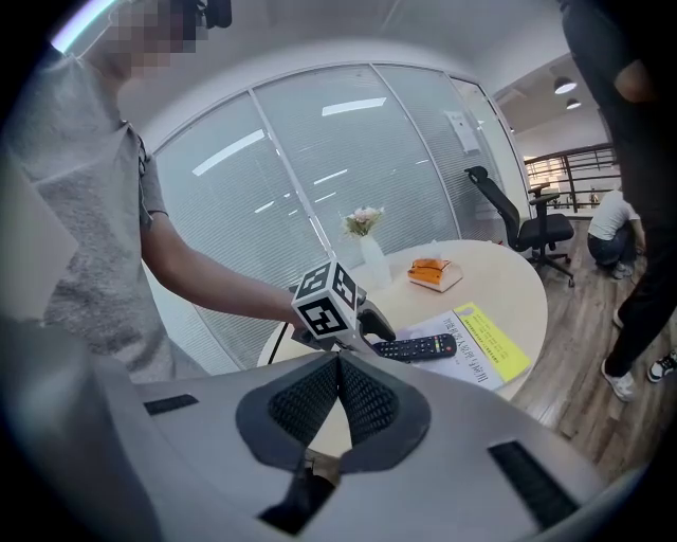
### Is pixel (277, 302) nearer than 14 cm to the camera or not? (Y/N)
N.

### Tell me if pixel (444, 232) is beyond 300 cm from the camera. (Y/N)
N.

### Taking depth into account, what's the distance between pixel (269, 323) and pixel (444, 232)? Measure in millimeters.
1566 mm.

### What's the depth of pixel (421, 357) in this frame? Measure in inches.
9.0 in.

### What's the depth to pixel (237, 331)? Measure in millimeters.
1029 mm.

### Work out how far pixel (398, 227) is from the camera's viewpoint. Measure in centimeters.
111.4 cm.

